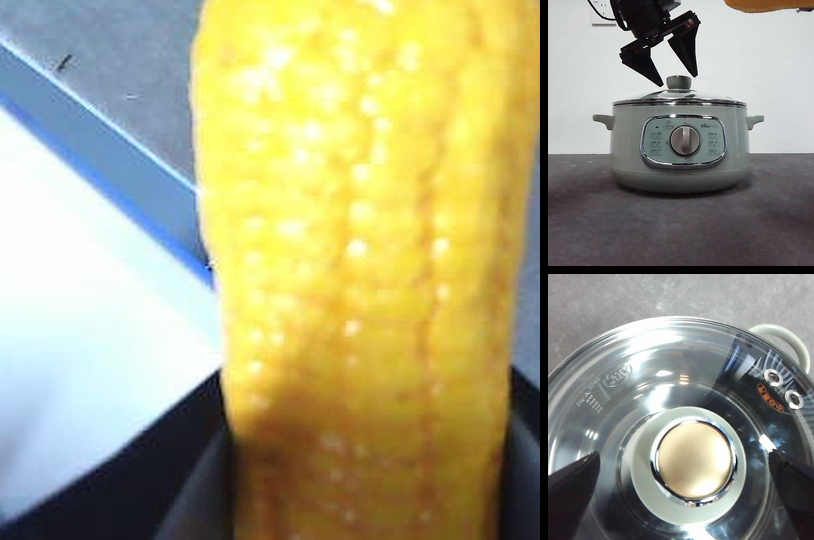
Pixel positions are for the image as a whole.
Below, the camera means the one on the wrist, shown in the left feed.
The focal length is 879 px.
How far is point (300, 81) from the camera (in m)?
0.088
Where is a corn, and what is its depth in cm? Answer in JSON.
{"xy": [372, 234], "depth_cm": 9.0}
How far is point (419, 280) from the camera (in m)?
0.092
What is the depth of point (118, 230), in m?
0.355
